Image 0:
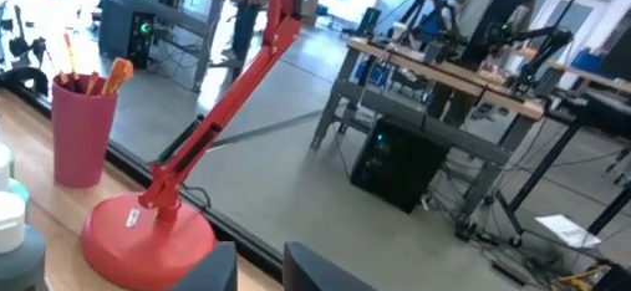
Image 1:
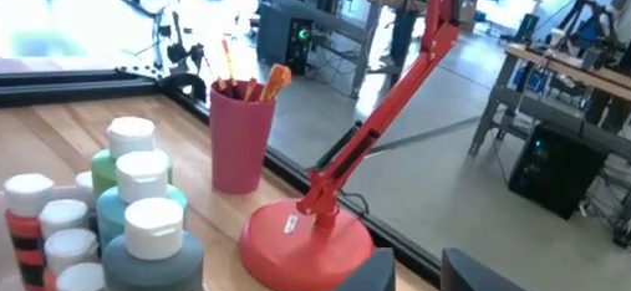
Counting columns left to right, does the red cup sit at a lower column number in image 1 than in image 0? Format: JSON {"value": "no"}
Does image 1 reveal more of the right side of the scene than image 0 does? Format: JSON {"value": "no"}
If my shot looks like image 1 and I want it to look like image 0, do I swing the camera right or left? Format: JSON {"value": "right"}
